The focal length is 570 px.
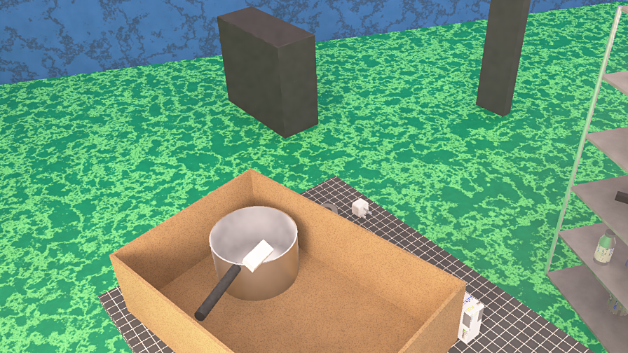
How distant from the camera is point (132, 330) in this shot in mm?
1243

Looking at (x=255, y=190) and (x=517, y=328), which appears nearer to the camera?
(x=517, y=328)

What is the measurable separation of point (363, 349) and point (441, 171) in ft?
5.393

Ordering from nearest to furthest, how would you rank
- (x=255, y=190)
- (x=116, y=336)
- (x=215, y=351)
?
(x=215, y=351) → (x=255, y=190) → (x=116, y=336)

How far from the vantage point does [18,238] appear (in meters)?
2.427

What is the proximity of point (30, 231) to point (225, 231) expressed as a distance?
58.31 inches

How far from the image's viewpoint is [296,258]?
1.311 meters

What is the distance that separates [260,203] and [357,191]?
0.299 m

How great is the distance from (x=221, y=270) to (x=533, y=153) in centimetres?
200.8

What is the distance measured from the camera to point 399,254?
1.175 metres

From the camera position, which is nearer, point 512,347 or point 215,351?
point 215,351

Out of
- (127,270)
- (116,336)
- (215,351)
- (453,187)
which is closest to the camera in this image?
(215,351)

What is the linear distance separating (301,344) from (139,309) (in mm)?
353

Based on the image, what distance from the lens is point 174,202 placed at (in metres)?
2.584

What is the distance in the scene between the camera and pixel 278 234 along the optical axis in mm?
1415

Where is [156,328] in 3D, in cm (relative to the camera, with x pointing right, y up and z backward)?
(-32.9, -31.9, -120.3)

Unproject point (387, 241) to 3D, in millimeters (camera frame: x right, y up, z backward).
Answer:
(151, -135, -1188)

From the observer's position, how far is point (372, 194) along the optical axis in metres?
2.578

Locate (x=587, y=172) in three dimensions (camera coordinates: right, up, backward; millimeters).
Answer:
(1260, 18, -2647)

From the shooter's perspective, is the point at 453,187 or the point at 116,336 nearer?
the point at 116,336

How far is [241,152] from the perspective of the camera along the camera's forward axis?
9.506ft

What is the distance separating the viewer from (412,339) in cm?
98.8

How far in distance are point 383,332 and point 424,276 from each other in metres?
0.159
